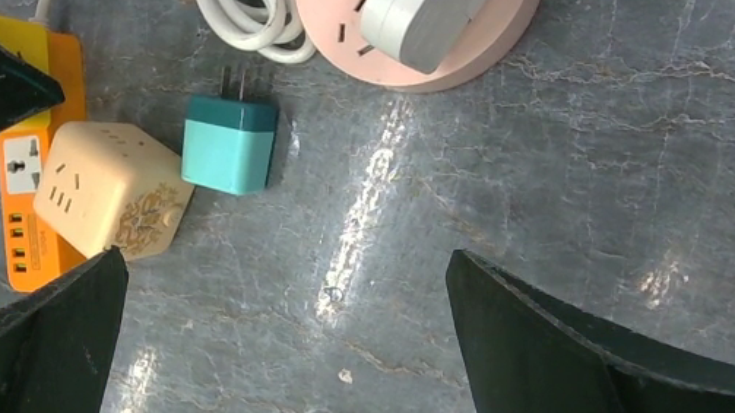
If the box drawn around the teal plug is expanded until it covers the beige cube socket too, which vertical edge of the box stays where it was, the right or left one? right
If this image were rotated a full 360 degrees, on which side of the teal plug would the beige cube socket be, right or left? left
